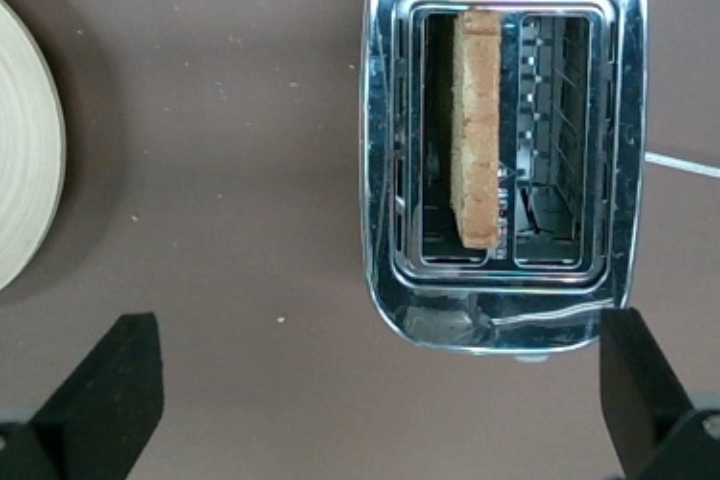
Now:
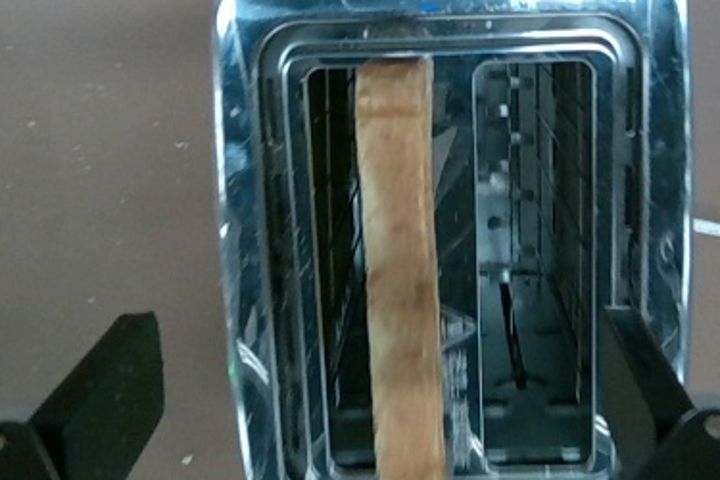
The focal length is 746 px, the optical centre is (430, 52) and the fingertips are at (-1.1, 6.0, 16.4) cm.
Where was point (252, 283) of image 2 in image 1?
[383, 140]
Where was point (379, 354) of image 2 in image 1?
[467, 165]
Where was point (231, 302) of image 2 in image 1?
[368, 151]
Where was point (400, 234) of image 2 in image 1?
[482, 98]
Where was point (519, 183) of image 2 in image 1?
[538, 109]
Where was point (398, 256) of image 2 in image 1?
[481, 109]
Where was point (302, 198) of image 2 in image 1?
[415, 91]
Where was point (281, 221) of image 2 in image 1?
[401, 105]
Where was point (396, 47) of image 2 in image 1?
[477, 3]
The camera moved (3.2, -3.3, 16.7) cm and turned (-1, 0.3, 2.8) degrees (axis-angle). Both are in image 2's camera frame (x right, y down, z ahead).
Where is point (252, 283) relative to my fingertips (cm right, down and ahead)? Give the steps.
Match in image 1: (383, 140)
Lens distortion: small
Corrected for the turn = (383, 140) rotated by (1, -0.3, -2.8) degrees = (383, 129)
Shift in y = 129 - 283 = -154 px
Pixels from centre = 129 - 52 = 77 px
Depth = (focal length · move down - pixels from centre · move ahead) / shift = (746 · (-3.3) - 77 · 16.7) / (-154) = (-2461.8 - 1285.9) / (-154) = -3747.7 / (-154) = 24.3 cm
Right of the camera = (x - centre x) · depth / focal length = (252 - 430) · 24.3 / 746 = -5.8 cm
Down from the camera = (y - centre y) · depth / focal length = (283 - 52) · 24.3 / 746 = 7.5 cm
From the fingertips = (right, down, depth) - fingertips = (-5.8, 7.5, 24.3) - (-1.1, 6.0, 16.4) = (-4.7, 1.5, 7.9) cm
Between the fingers? no
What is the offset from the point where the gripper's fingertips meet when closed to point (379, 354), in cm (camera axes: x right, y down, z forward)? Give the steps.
Match in image 1: (467, 165)
Lens distortion: small
Corrected for the turn = (467, 165) rotated by (1, -0.3, -2.8) degrees = (468, 150)
Shift in y = 150 - 354 = -204 px
Pixels from centre = 150 - 52 = 98 px
Depth = (focal length · move down - pixels from centre · move ahead) / shift = (746 · (-3.3) - 98 · 16.7) / (-204) = (-2461.8 - 1636.6) / (-204) = -4098.4 / (-204) = 20.1 cm
Right of the camera = (x - centre x) · depth / focal length = (379 - 430) · 20.1 / 746 = -1.4 cm
Down from the camera = (y - centre y) · depth / focal length = (354 - 52) · 20.1 / 746 = 8.1 cm
From the fingertips = (right, down, depth) - fingertips = (-1.4, 8.1, 20.1) - (-1.1, 6.0, 16.4) = (-0.3, 2.1, 3.7) cm
Between the fingers? no
